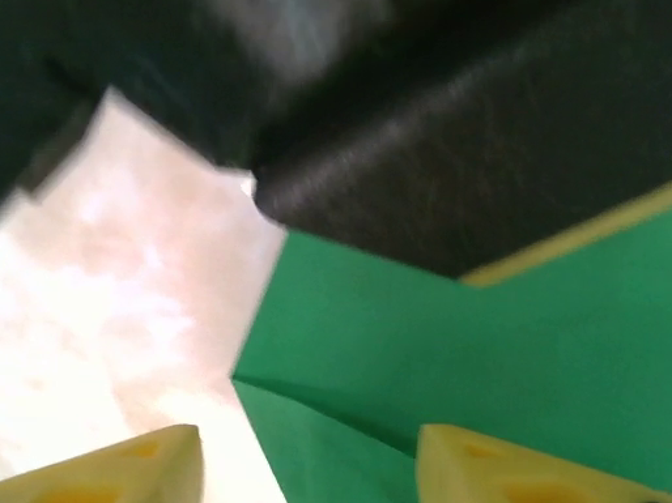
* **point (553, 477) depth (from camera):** 7.1 centimeters
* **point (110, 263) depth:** 14.9 centimeters
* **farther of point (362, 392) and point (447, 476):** Point (362, 392)
